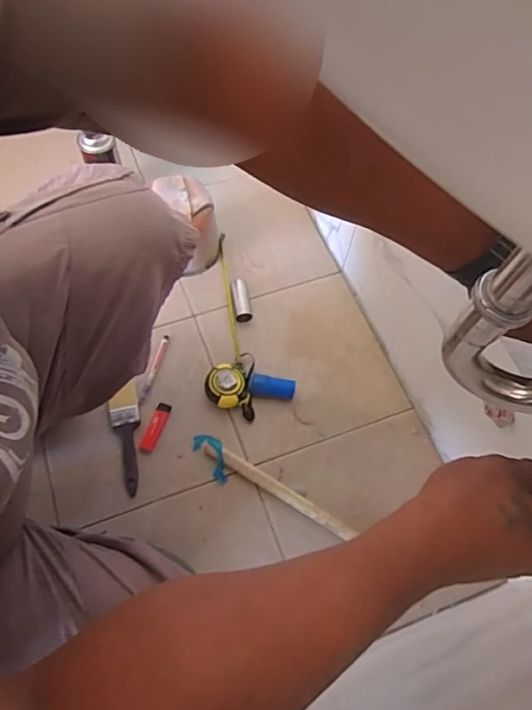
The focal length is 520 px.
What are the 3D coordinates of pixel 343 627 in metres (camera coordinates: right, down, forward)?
(0.042, 0.148, 0.280)

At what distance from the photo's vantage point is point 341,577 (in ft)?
0.957

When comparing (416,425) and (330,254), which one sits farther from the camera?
(330,254)

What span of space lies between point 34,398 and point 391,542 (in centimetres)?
27.7

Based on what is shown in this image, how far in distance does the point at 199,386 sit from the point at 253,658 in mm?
638

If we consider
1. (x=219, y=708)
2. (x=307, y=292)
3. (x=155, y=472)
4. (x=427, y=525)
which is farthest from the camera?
(x=307, y=292)

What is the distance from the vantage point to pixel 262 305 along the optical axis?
0.975 m

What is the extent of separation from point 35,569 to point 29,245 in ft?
0.983

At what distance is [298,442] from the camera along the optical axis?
0.855 m

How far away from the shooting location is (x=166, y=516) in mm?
807

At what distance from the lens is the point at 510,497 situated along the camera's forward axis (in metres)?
0.306

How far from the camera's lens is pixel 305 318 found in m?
0.960

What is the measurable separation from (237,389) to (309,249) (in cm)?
35.6

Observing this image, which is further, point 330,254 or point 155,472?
point 330,254

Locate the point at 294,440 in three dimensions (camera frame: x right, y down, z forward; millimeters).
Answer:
(47, 143, 857)

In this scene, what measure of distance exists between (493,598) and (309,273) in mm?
629

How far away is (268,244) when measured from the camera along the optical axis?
1049 millimetres

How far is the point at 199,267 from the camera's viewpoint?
0.990m

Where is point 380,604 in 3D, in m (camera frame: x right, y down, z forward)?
(0.063, 0.137, 0.284)

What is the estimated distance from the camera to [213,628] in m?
0.281

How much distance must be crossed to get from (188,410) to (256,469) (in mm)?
155

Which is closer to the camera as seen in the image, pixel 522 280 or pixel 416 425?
pixel 522 280

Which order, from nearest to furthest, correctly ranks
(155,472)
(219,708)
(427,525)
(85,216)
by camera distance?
(219,708) < (427,525) < (85,216) < (155,472)
